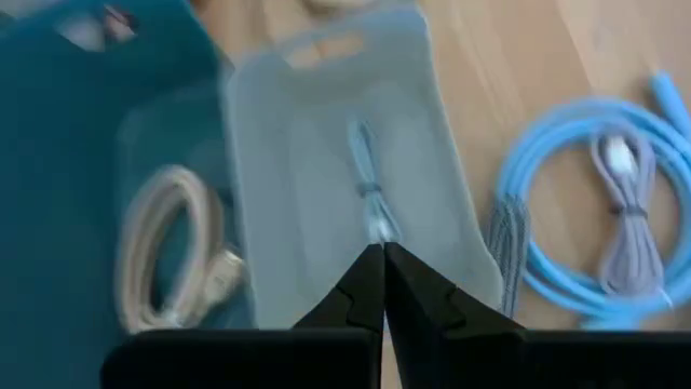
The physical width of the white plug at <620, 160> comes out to 1.6 cm.
